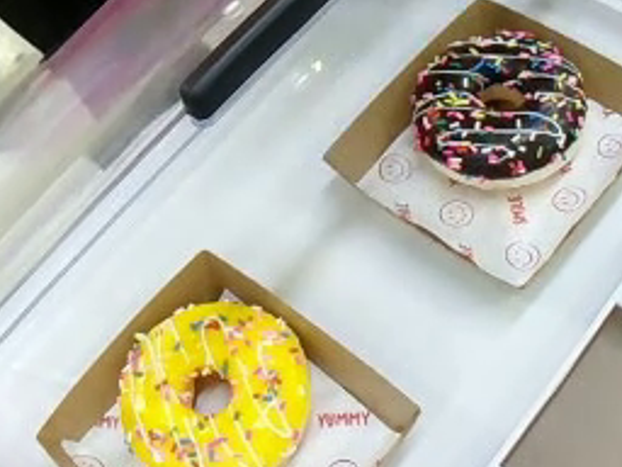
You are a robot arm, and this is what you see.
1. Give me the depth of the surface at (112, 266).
approx. 48.4 cm
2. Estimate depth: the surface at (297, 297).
approx. 45.1 cm
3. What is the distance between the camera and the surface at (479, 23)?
approx. 48.8 cm
